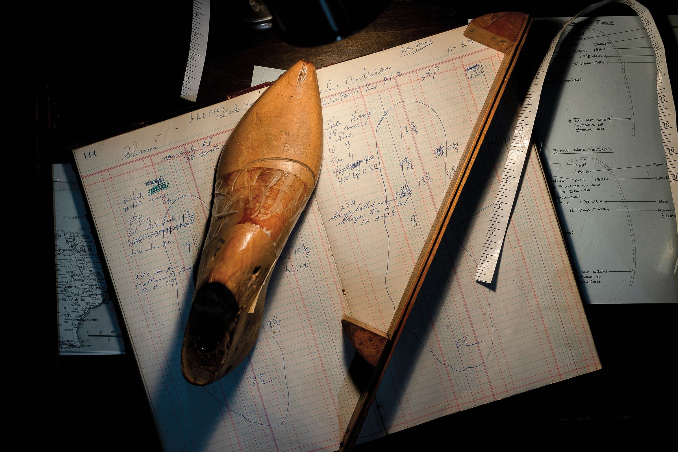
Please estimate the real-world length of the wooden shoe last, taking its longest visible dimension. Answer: 29.0 cm
